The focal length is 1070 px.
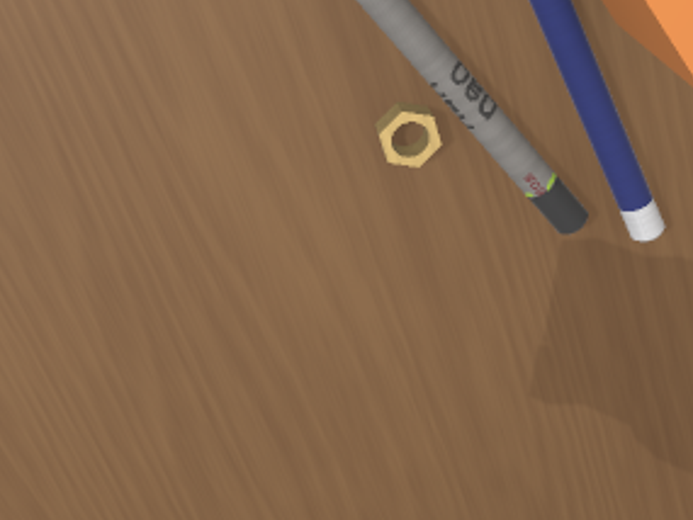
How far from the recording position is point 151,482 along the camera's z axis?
29.9cm

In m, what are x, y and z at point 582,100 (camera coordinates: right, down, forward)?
(0.052, -0.036, 0.251)

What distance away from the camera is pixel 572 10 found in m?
0.241

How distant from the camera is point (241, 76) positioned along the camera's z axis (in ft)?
0.805

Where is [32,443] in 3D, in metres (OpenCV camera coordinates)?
(-0.087, 0.051, 0.288)

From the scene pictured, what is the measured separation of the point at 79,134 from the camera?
24.7cm

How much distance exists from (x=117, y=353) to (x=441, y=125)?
0.333ft

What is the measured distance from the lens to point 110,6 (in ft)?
0.766

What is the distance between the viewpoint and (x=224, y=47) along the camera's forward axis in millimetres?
241

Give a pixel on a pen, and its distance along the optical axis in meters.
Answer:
(395, 13), 0.234 meters

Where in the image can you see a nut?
(417, 149)

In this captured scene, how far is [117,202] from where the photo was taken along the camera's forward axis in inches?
10.10

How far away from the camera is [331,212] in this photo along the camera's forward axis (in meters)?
0.265
